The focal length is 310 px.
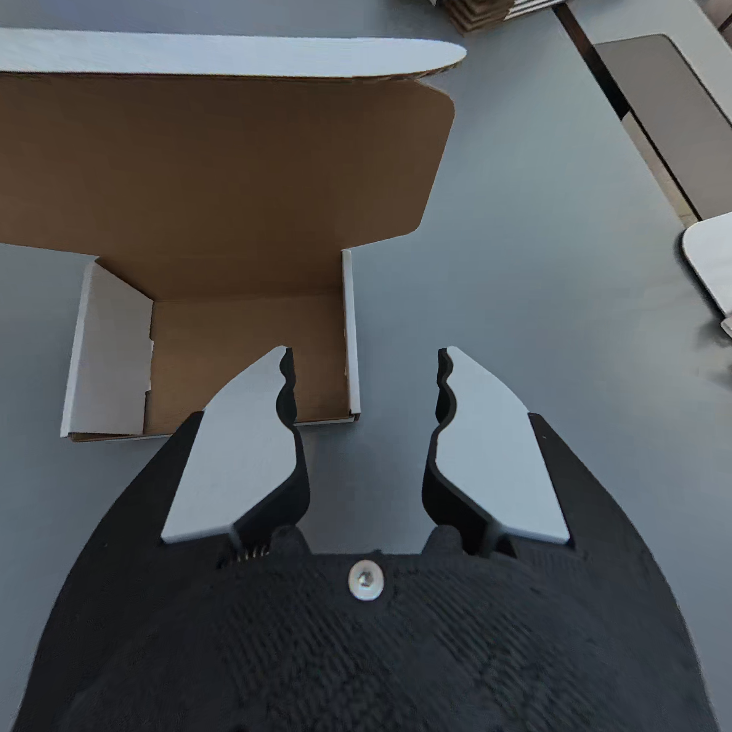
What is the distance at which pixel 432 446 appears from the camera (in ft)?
0.26

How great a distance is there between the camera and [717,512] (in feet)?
0.72

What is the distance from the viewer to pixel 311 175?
0.13 metres

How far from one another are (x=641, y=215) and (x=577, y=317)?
12.7 centimetres

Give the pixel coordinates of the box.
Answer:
(245,356)

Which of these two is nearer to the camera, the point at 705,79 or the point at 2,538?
the point at 2,538

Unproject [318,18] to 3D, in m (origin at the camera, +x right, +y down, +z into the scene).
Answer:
(-0.049, -0.361, 0.319)

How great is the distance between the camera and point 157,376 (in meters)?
0.22

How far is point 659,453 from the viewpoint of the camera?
0.23 m

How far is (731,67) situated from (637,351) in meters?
0.37

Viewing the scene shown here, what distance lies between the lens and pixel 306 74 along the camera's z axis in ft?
0.25

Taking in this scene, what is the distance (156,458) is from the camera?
0.07 meters

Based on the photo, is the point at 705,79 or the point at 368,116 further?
the point at 705,79

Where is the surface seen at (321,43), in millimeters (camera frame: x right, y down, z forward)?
(-13, -90, 86)

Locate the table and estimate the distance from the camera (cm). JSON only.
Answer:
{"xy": [515, 277], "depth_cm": 25.7}

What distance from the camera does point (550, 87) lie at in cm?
31.3

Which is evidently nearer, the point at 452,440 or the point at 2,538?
the point at 452,440

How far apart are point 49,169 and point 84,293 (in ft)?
0.27

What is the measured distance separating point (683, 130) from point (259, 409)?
0.48m
